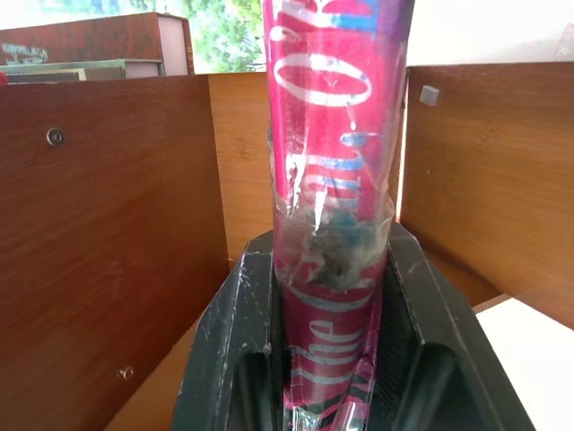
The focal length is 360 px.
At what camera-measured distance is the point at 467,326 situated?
0.06 metres

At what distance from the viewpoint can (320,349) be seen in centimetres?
6.7

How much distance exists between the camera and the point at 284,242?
6.3 centimetres

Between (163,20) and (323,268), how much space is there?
349 mm

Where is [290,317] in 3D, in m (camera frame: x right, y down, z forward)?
(0.001, 0.019, 0.067)

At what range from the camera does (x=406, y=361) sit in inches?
2.38

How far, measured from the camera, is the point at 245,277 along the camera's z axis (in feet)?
0.22

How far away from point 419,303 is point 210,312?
37 millimetres

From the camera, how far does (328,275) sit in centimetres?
6.1

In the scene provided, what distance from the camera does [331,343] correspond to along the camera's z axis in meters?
0.07

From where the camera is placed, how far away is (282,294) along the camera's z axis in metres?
0.07

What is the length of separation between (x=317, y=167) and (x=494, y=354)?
44 millimetres

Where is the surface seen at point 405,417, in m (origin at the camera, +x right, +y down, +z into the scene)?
(0.021, 0.036, 0.063)

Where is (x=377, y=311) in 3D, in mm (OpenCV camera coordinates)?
(17, 18, 68)

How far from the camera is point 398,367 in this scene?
0.206 feet

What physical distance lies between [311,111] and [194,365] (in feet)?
0.15
